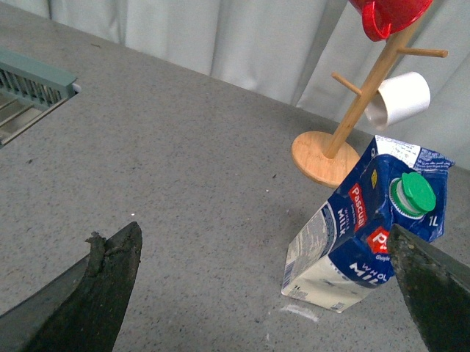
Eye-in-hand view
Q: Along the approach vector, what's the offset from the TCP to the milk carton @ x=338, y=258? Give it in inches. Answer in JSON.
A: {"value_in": 4.1}
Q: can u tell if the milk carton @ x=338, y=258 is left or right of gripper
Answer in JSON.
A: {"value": "right"}
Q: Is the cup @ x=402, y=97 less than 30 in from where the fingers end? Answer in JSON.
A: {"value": true}
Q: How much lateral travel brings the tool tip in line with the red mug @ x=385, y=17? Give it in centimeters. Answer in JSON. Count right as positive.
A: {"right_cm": 15.2}
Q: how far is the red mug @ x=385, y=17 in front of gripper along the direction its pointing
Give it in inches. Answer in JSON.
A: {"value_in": 11.0}
